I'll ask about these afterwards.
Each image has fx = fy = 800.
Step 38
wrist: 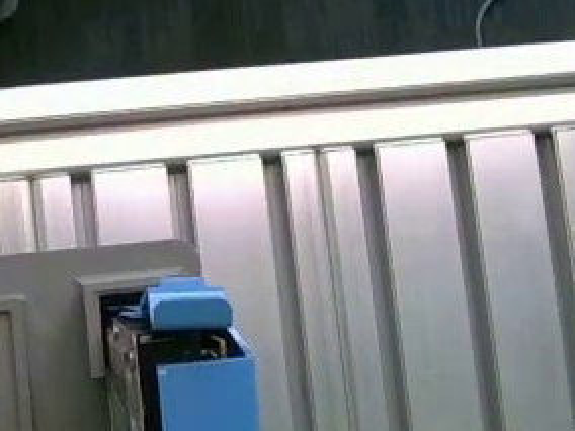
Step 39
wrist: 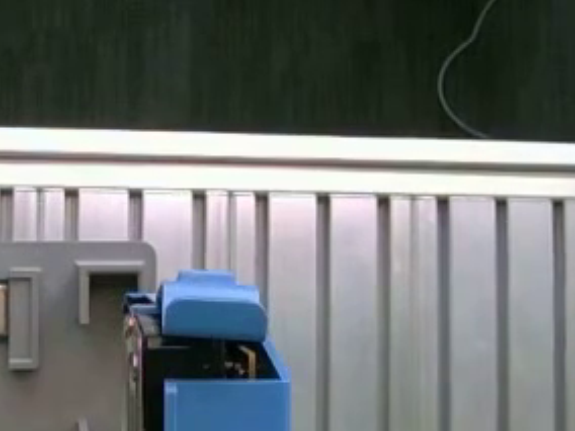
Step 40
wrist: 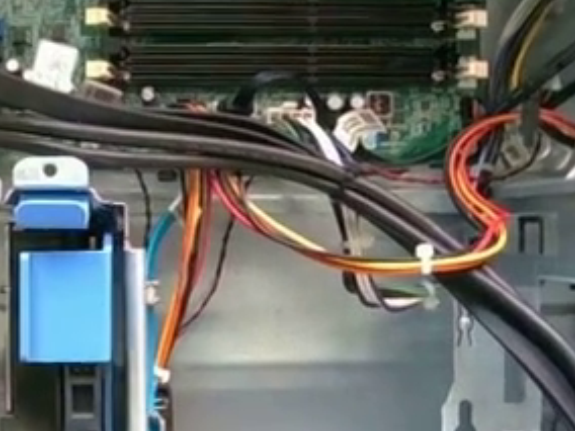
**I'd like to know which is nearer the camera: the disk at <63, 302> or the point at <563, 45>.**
disk at <63, 302>

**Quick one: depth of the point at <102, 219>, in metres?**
0.191

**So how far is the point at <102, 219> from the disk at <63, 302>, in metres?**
0.023

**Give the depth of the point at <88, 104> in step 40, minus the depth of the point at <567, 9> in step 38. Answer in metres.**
-1.043

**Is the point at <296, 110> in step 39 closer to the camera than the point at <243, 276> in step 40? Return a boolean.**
false

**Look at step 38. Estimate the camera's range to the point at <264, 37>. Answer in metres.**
1.160

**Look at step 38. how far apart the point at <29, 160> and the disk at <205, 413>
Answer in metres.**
0.181

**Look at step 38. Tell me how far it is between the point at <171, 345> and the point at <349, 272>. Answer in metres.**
0.179

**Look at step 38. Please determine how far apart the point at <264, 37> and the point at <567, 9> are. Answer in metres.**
0.472

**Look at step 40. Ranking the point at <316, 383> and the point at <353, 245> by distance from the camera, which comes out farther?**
point at <316, 383>

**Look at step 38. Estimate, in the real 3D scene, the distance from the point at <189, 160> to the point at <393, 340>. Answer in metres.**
0.112

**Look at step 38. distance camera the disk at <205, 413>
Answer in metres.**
0.163

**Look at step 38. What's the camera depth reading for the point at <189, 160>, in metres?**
0.326

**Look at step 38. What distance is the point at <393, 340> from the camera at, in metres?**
0.340

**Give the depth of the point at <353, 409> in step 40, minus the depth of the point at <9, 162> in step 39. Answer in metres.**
-0.113

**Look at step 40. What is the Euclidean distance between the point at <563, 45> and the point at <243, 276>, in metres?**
0.169

